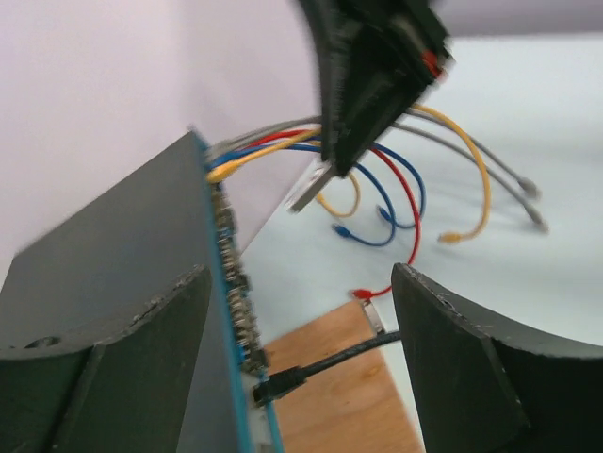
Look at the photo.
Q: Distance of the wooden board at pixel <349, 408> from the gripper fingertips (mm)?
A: Approx. 381 mm
